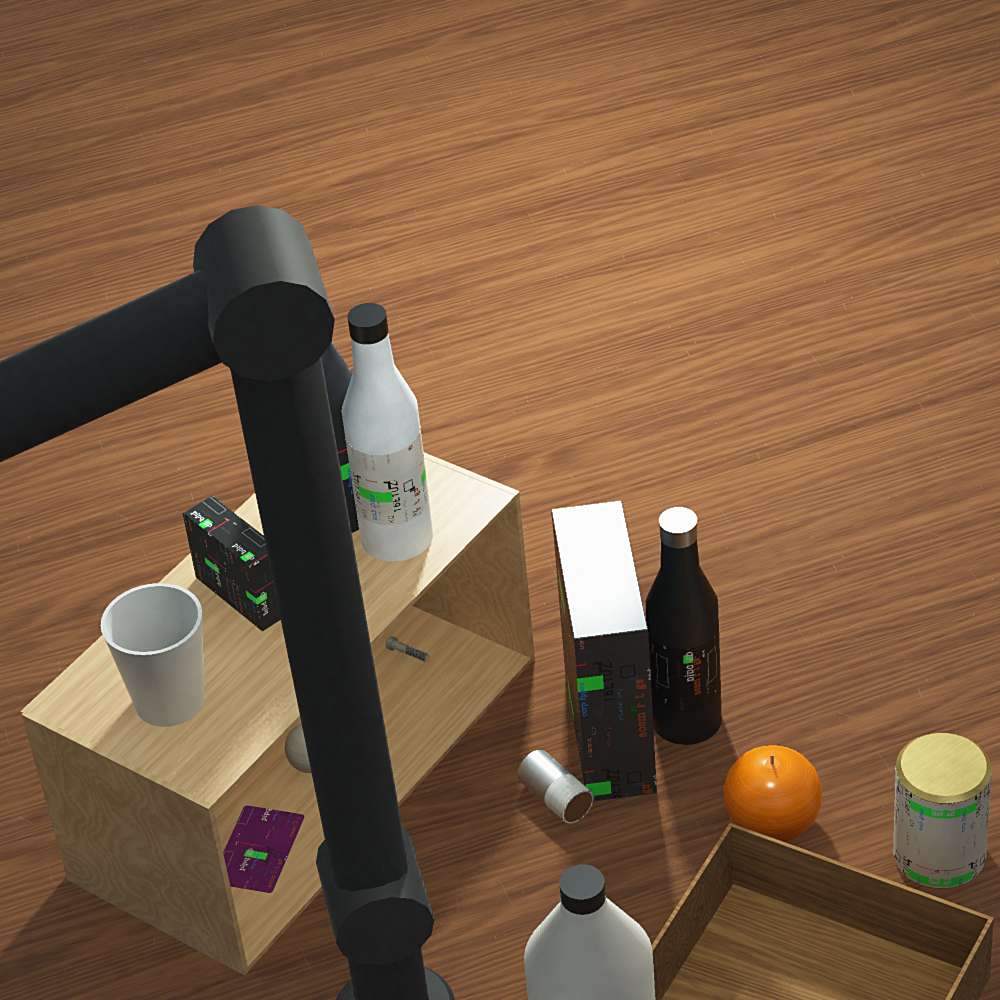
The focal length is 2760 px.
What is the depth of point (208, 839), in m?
2.087
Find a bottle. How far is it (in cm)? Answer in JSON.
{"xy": [384, 445], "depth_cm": 216.1}
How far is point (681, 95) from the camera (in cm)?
306.2
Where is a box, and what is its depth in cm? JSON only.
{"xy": [605, 650], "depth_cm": 218.2}
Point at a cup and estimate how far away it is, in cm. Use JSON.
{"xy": [158, 651], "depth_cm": 205.8}
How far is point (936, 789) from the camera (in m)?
2.135
